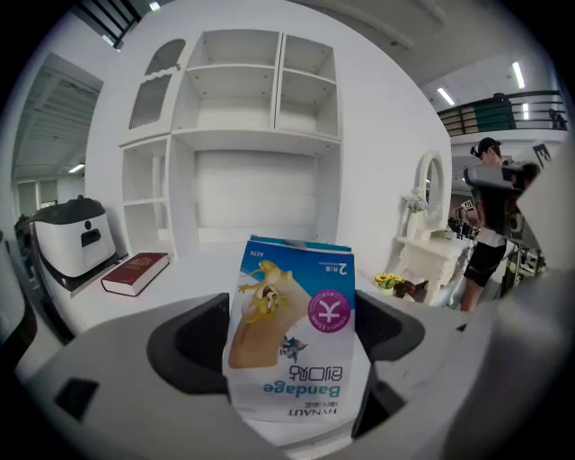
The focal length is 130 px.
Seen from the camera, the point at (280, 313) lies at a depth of 84 millimetres.
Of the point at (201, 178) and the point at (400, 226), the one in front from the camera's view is the point at (201, 178).
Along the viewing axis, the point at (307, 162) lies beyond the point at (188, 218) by 194 millimetres.
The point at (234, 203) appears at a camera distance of 736 millimetres.
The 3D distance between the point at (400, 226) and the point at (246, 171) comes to 1260 millimetres.
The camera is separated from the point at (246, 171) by 706 millimetres.
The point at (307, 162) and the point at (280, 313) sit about 818 millimetres from each other.
